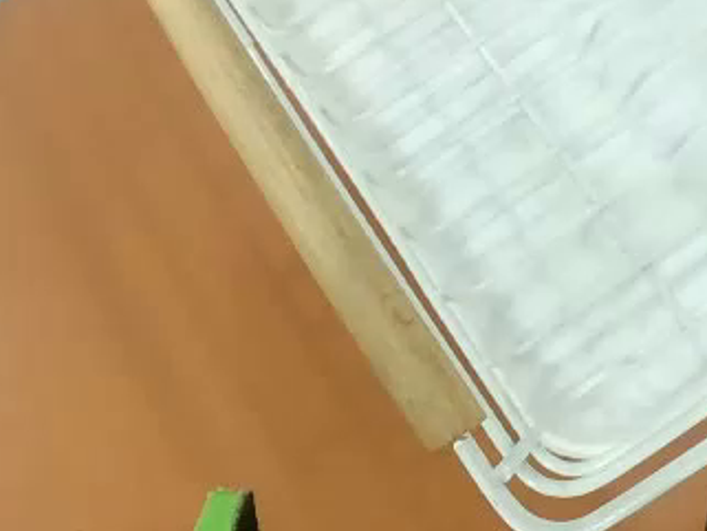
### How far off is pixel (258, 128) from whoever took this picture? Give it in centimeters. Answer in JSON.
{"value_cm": 18}

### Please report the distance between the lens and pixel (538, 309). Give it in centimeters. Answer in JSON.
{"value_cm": 28}

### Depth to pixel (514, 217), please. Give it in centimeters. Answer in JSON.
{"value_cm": 29}

